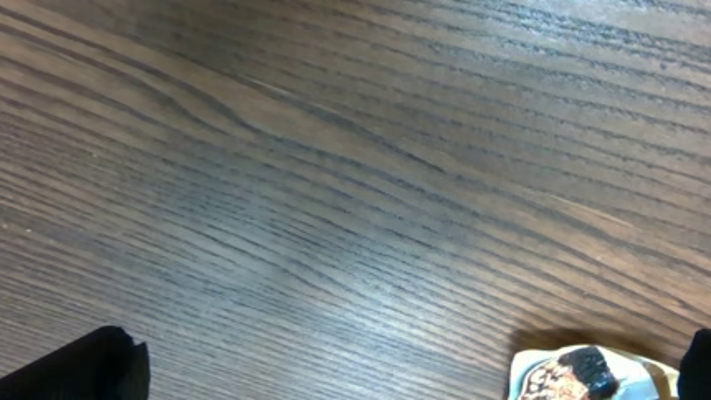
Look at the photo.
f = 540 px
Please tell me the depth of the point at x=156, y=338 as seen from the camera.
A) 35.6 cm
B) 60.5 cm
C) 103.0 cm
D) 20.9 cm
D
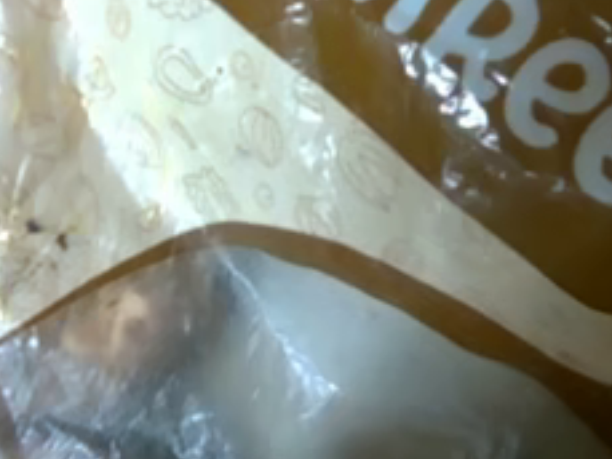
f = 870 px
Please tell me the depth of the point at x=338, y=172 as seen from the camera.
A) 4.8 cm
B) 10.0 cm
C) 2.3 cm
B
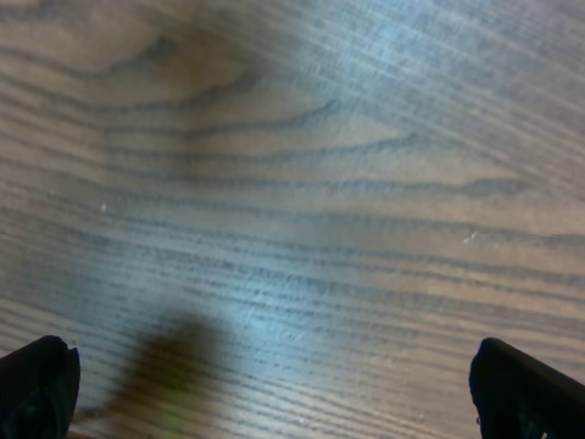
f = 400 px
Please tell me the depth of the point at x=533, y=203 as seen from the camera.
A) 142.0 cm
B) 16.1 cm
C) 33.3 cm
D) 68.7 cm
B
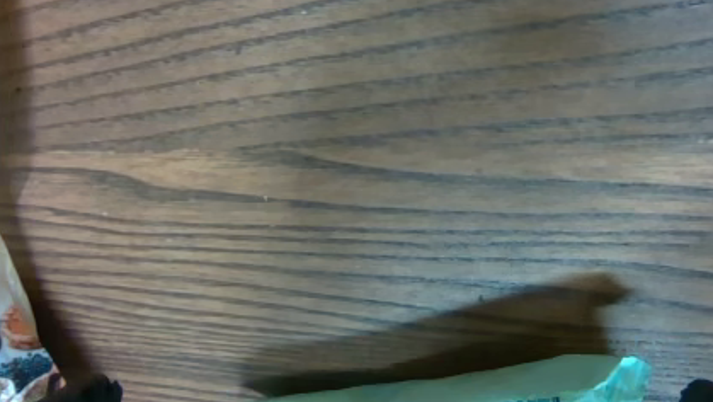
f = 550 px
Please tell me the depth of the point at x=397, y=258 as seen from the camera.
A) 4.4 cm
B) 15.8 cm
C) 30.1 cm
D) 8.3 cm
B
